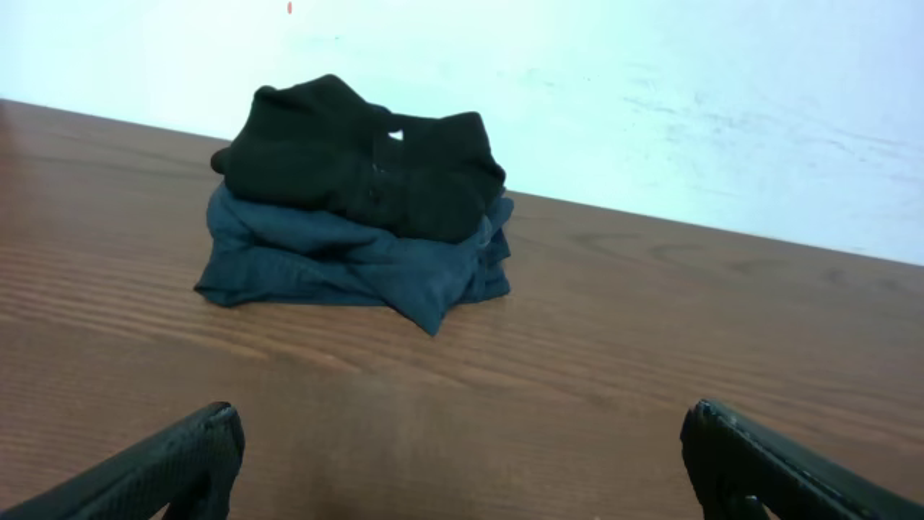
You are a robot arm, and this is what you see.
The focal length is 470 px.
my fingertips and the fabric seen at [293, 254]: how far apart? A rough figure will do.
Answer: 0.29 meters
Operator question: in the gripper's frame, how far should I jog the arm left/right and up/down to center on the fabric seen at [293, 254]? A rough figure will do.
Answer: left by 0.13 meters; down by 0.08 meters
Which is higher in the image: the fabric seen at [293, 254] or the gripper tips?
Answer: the fabric seen at [293, 254]
